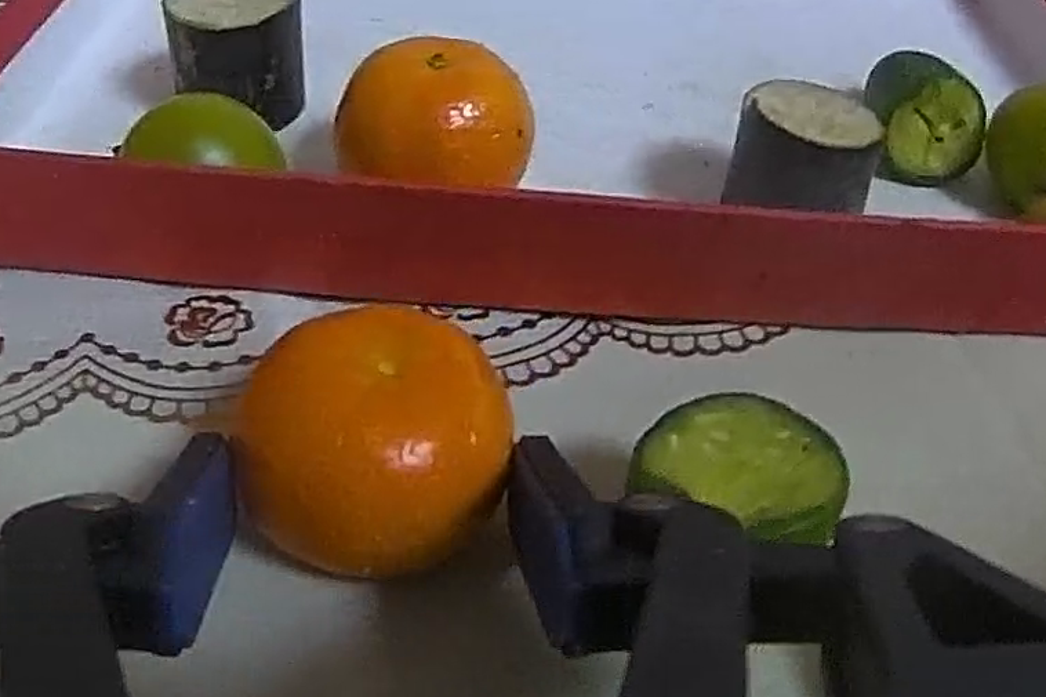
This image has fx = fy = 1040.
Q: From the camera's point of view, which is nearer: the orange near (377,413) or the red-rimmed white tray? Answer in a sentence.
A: The orange near (377,413) and the red-rimmed white tray differ in depth, and the closer of them is the orange.
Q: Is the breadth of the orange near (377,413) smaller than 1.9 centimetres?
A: No
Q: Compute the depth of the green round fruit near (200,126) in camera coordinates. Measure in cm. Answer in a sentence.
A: Looking through the camera, the green round fruit near (200,126) is about 21.1 centimetres away.
